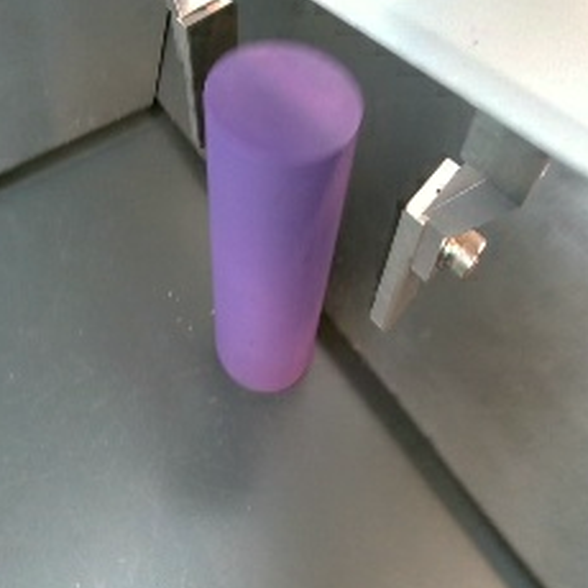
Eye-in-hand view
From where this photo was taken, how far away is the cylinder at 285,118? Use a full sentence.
The cylinder at 285,118 lies at roughly 0.120 metres from the camera.
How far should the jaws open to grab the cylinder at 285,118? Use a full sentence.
The real-world width of the cylinder at 285,118 is close to 0.043 metres.
